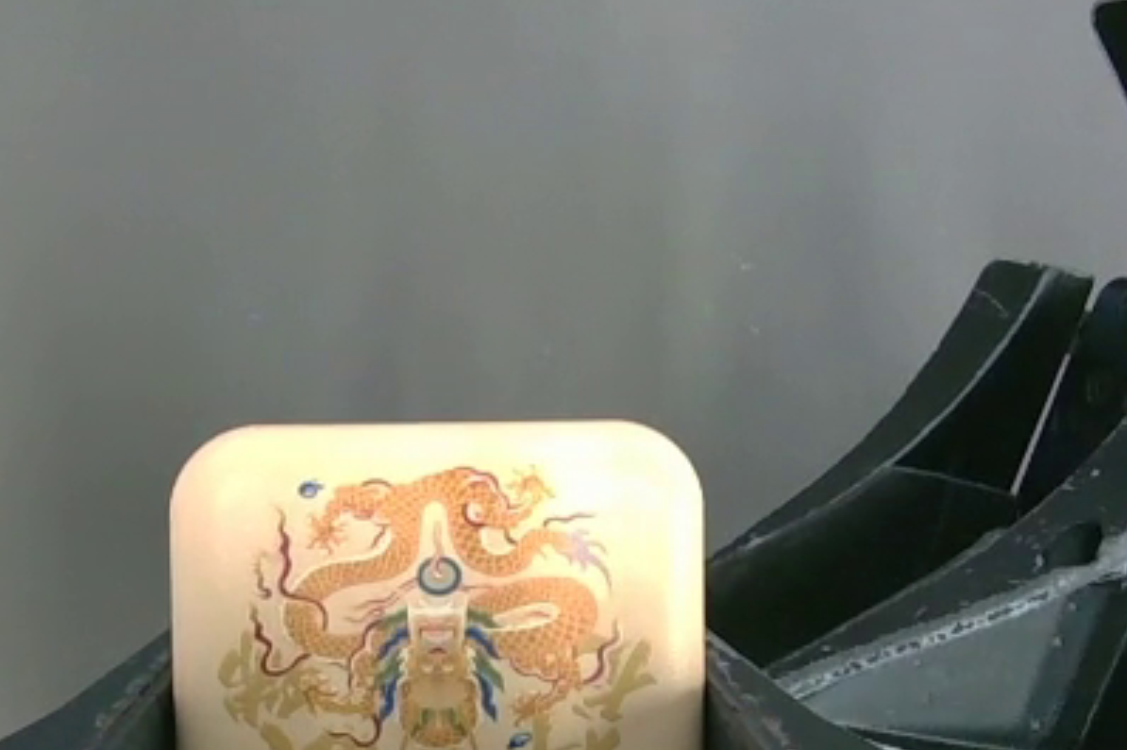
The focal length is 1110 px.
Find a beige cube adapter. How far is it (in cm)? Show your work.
Location: (440, 621)
Opposite edges: (176, 693), (700, 682)
Apparent span = √((700 − 176)² + (693 − 682)²) = 524 px
True span ≈ 5.5 cm
Distance = focal length × true span / apparent span = 1110 × 5.5 / 524 = 11.7 cm
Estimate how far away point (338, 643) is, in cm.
11.5
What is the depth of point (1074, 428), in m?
0.197
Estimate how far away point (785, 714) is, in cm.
10.9
